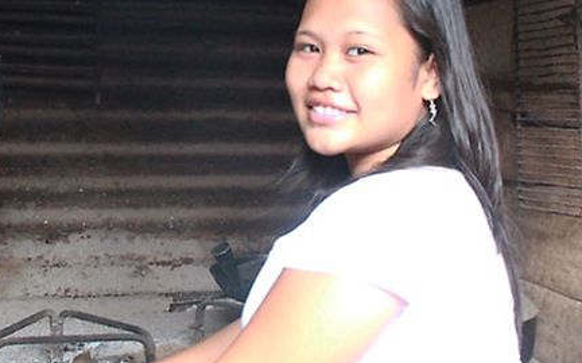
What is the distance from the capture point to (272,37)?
5.67m

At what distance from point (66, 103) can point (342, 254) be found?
425 cm

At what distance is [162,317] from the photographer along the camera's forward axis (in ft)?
16.4

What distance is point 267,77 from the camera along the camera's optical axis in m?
5.69

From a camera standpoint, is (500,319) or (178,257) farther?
(178,257)

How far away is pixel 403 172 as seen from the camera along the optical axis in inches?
61.6

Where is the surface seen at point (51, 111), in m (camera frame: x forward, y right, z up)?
(5.30, -1.50, 0.44)

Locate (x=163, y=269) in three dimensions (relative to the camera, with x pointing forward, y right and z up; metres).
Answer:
(5.59, -0.84, -0.57)

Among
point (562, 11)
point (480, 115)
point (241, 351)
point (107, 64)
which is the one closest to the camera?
point (241, 351)

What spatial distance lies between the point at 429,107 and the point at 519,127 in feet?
9.03

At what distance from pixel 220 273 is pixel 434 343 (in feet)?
9.68

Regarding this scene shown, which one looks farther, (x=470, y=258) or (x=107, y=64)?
(x=107, y=64)

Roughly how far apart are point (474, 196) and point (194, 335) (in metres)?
3.22

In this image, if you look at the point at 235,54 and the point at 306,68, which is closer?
the point at 306,68

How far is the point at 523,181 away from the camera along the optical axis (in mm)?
4375

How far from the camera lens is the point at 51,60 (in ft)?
17.2

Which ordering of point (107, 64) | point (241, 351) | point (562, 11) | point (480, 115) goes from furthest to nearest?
point (107, 64)
point (562, 11)
point (480, 115)
point (241, 351)

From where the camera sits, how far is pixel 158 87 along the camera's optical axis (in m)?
5.47

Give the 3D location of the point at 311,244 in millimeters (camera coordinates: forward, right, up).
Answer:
(1437, 34, -105)

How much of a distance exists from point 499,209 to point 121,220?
4.01 meters

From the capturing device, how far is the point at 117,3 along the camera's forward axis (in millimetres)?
5313

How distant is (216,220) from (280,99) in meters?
0.92

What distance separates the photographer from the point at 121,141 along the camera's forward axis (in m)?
5.45
